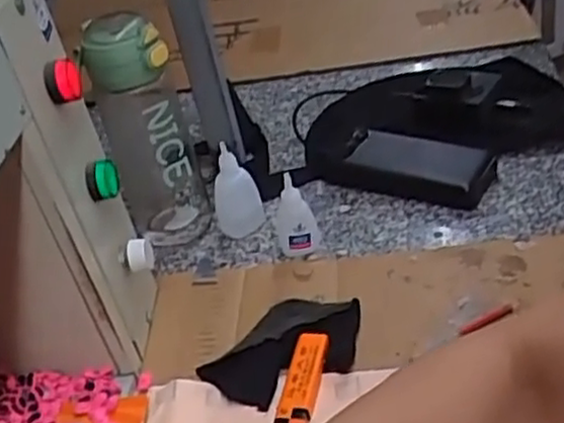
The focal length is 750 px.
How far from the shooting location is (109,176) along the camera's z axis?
51.9cm

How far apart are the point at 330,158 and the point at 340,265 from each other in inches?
5.43

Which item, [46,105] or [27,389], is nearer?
[46,105]

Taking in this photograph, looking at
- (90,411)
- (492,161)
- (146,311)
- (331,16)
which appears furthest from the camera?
(331,16)

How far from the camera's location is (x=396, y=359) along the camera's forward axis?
525 millimetres

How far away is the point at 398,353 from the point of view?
1.735 feet

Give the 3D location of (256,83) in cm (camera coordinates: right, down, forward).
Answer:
(-3.1, -15.6, 91.4)

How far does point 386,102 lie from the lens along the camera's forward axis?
773 mm

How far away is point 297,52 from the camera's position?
1.051m

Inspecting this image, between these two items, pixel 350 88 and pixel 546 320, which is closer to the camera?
pixel 546 320

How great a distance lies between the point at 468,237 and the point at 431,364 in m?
0.261

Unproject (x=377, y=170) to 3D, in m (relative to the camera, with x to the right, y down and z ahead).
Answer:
(0.087, -0.037, 0.681)

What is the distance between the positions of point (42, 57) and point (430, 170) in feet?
1.134

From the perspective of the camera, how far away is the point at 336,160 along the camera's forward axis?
713 millimetres

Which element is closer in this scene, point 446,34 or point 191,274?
point 191,274

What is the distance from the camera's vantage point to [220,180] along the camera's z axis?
0.670m

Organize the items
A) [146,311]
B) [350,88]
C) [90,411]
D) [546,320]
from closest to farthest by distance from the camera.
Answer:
1. [546,320]
2. [90,411]
3. [146,311]
4. [350,88]

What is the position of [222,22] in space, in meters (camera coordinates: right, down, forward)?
(-0.082, -0.261, 1.035)

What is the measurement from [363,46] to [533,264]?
1.886ft

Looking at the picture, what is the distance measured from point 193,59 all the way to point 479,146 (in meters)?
0.280

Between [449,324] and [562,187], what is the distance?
194 millimetres

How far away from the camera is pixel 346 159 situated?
27.60 inches

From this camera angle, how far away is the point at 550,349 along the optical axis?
35.8 centimetres
